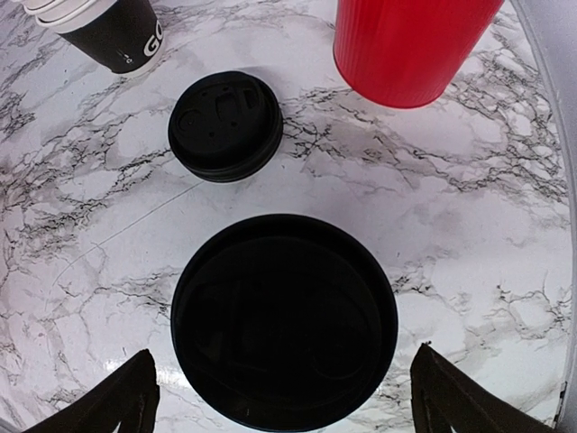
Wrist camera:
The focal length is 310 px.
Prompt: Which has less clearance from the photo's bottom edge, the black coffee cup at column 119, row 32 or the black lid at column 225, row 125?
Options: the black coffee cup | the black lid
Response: the black lid

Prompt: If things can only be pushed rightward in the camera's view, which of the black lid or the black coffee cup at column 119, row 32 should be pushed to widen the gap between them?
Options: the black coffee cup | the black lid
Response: the black lid

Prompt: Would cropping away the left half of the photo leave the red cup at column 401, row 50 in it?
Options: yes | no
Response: yes

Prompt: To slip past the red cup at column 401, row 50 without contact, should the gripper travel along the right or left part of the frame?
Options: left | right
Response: left

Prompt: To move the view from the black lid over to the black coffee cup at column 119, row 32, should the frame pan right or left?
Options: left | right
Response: left

